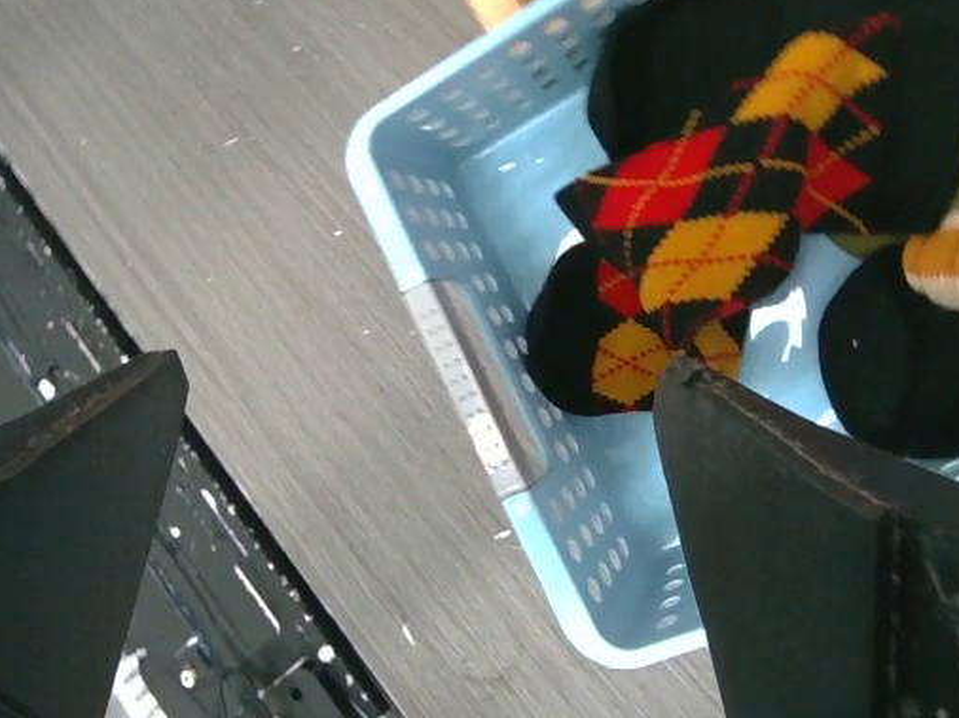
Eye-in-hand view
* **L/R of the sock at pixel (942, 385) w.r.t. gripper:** right
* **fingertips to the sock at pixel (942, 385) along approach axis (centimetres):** 7.2
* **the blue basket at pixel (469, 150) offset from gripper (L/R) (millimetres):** right by 22
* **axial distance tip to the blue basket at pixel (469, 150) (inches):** 7.4
